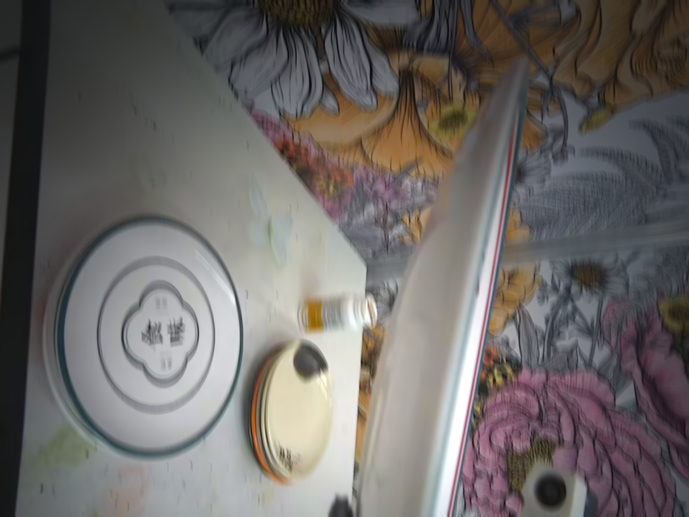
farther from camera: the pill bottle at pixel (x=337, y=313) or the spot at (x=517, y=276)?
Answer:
Farther: the spot at (x=517, y=276)
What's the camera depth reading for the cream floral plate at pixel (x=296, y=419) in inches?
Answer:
Roughly 20 inches from the viewpoint.
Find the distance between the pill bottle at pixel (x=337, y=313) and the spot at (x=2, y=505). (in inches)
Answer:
Approximately 18 inches.
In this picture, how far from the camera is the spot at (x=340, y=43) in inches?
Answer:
19 inches from the camera.
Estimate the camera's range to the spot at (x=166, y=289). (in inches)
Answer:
Close to 15 inches.
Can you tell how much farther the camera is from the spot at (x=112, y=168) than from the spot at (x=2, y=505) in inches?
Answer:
My estimate is 9 inches.
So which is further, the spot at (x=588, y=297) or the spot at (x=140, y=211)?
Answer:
The spot at (x=588, y=297) is more distant.
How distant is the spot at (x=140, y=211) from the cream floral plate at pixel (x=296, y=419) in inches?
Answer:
It's about 11 inches.
